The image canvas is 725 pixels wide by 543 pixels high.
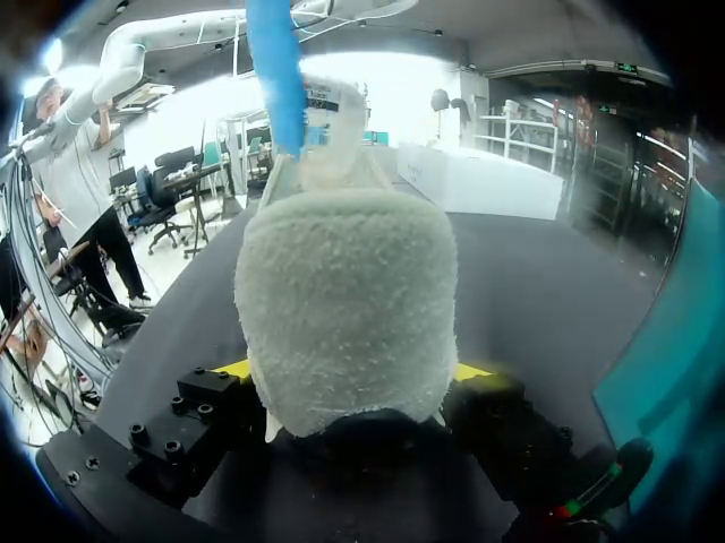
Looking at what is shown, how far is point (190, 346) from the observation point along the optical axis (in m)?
0.148

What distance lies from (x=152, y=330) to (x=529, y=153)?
15.029ft

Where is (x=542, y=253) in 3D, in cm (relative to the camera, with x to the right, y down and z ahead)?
(25.3, -2.8, 25.0)

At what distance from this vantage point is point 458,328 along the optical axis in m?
0.160

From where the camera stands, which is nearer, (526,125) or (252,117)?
(252,117)

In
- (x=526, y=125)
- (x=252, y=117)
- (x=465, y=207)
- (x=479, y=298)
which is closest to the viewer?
(x=479, y=298)

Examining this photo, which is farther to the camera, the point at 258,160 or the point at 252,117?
the point at 258,160

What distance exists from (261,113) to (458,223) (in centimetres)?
182.8

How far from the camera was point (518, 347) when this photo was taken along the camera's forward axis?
137 mm

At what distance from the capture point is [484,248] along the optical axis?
0.263 m

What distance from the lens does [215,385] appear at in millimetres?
63

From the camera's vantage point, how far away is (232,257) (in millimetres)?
264

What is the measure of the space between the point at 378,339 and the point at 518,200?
1.480 ft

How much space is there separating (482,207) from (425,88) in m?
4.670

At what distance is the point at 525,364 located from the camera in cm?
12.4

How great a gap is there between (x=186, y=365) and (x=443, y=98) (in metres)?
4.934

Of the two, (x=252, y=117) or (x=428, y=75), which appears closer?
(x=252, y=117)

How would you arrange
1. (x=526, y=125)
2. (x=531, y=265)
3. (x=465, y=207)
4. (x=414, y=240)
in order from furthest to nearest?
(x=526, y=125)
(x=465, y=207)
(x=531, y=265)
(x=414, y=240)

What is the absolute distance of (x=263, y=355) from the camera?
0.061m

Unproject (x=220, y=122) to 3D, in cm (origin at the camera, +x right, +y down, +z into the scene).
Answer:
(-110.0, -124.7, 143.6)

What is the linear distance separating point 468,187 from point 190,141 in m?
4.696

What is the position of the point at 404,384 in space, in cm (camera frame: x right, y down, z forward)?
(1.4, 3.1, 6.1)

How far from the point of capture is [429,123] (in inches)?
149.02
